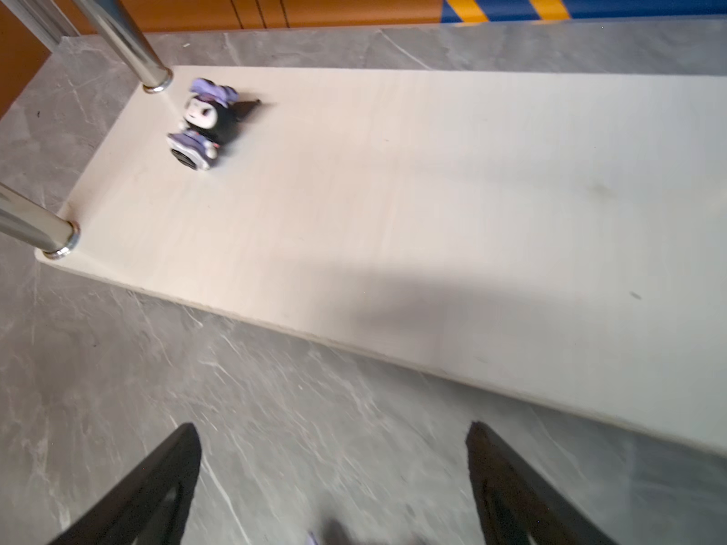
Would the chrome leg at x=119, y=40 remain out ahead of the end effector after it moves 100 millimeters forward?
(1) Yes
(2) No
1
distance left right from fingers to the chrome leg at x=119, y=40?
(1) 169 millimeters left
(2) 169 millimeters right
1
